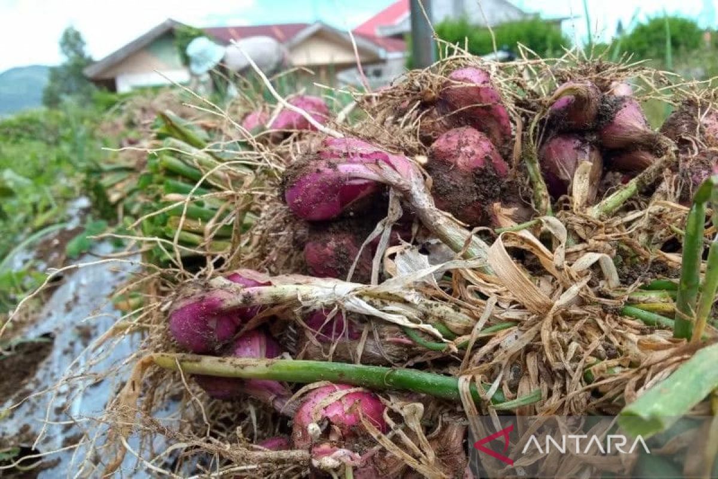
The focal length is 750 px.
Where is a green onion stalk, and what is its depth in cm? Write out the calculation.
Position in the image: (337, 375)
Edges: (150, 355), (541, 396)
Apparent size = √((541 - 150)² + (396 - 355)²) = 393 px
Actual size ≈ 13.8 cm
Distance from the camera = focal length · actual size / apparent size = 750 · 13.8 / 393 = 26.3 cm
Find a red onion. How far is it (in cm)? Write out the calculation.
Position in the image: (334, 178)
Edges: (287, 201), (405, 157)
Apparent size = √((405 - 287)² + (201 - 157)²) = 126 px
Actual size ≈ 4.5 cm
Distance from the camera = focal length · actual size / apparent size = 750 · 4.5 / 126 = 26.8 cm
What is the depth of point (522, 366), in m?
0.258
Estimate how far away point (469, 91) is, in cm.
28.0
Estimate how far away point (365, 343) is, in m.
0.267
